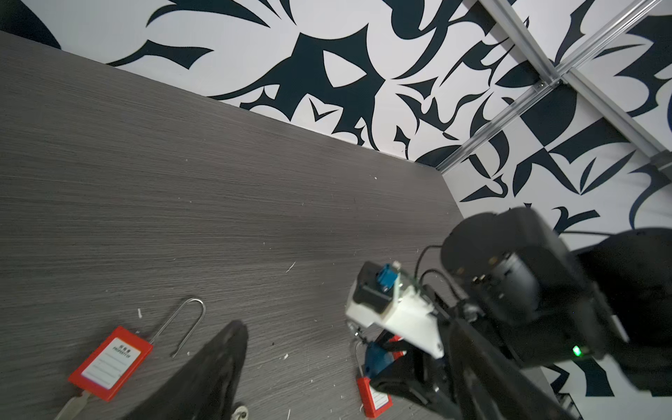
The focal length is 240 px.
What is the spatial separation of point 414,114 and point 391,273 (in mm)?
614

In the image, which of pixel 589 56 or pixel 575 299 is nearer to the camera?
pixel 575 299

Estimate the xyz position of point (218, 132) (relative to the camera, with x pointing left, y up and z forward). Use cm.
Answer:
(23.9, 12.0, 44.2)

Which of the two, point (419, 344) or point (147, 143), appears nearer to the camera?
point (419, 344)

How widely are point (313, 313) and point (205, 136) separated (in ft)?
1.135

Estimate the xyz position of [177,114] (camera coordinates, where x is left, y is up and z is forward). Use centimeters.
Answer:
(29.7, 14.3, 41.4)

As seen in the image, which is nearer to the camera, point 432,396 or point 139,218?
point 432,396

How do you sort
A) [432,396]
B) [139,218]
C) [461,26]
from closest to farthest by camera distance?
[432,396], [139,218], [461,26]

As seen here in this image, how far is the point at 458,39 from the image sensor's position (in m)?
0.548

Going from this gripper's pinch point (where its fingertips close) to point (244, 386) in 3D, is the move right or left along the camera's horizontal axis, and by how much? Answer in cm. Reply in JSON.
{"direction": "left", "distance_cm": 11.8}

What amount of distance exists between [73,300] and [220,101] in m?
0.378

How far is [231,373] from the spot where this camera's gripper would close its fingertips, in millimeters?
43

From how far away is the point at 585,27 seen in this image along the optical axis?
1.993 feet

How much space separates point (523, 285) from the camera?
14.8 centimetres

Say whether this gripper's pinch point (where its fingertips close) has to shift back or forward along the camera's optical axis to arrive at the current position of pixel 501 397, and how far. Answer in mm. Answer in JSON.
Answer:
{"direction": "back", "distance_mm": 29}

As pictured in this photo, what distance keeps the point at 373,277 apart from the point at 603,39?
907 mm

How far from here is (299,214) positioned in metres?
0.451

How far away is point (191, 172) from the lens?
375mm

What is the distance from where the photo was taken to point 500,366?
6.9 centimetres

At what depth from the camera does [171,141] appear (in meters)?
0.382

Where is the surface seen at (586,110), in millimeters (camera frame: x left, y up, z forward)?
(-678, 235, 656)

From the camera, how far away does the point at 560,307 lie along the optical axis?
0.152 m

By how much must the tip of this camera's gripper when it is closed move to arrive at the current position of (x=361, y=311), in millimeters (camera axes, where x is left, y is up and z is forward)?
(-16, -43, 119)

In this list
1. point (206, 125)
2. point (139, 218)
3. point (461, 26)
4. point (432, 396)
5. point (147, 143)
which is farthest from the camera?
point (461, 26)

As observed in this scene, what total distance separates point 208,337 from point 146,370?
2.29 inches

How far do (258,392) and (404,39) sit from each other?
25.14 inches

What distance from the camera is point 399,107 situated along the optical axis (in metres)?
0.669
